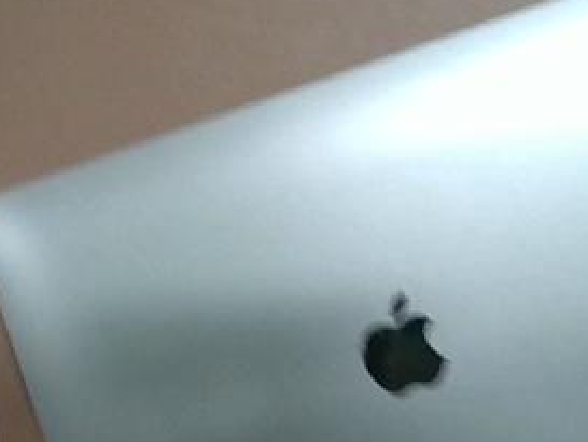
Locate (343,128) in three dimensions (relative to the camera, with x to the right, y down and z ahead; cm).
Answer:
(1.8, -3.5, 33.0)

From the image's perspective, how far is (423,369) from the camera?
0.331m

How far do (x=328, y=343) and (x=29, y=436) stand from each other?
0.449ft

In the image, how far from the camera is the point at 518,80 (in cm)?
32.7

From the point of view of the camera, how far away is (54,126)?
341 mm

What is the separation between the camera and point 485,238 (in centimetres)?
32.9

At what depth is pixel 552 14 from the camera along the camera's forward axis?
1.073ft

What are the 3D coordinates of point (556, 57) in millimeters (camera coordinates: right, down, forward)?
(94, -58, 327)

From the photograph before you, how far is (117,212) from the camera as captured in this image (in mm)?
334

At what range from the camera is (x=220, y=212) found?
332 millimetres

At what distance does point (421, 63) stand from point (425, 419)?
13.6cm

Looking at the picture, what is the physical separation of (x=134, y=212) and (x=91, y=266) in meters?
0.029

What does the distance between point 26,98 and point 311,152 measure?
4.71 inches

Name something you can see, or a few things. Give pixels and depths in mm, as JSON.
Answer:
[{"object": "laptop", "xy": [423, 318], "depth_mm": 331}]

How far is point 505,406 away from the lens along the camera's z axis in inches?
13.02
